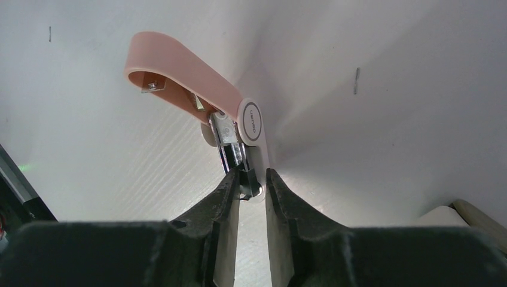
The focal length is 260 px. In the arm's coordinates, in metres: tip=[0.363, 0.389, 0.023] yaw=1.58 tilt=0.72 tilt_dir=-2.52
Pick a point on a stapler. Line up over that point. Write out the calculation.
Stapler: pixel (251, 119)
Going straight down, the gripper lands at: (252, 173)
Offset right in the image ≈ 0.000 m
Offset up in the image ≈ 0.032 m
Image right, in the arm's axes = (cos(yaw), sin(yaw)) = (cos(1.58), sin(1.58)) = (-0.009, 1.000)
Image up, in the arm's axes = (-sin(yaw), cos(yaw)) = (-1.000, -0.009)
Move = offset right * image right + offset up * image up = 0.000 * (-0.009, 1.000) + 0.032 * (-1.000, -0.009) = (-0.032, 0.000) m
Target = tip + move = (0.363, 0.389) + (-0.032, 0.000) = (0.331, 0.389) m
Distance to move = sqrt((-0.032)^2 + 0.000^2) = 0.032 m
Lined up before the move (within 0.02 m)? 0.032 >= 0.02, so no
